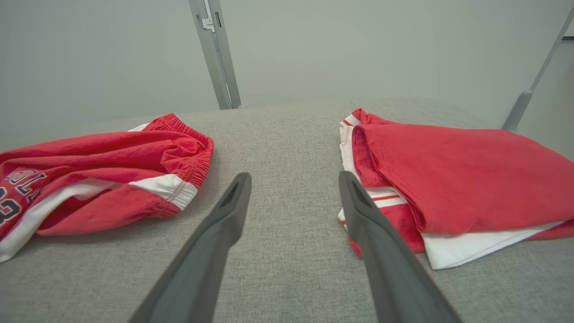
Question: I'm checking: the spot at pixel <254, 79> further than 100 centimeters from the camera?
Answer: no

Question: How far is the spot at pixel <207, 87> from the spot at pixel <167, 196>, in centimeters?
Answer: 57.8 centimeters

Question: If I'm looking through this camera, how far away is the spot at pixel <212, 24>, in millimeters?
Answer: 589 millimeters

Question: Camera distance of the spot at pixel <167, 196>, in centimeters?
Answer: 18.5 centimeters

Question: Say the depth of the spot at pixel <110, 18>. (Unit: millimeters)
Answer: 562 millimeters

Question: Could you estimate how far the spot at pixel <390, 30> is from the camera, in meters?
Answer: 0.597 meters

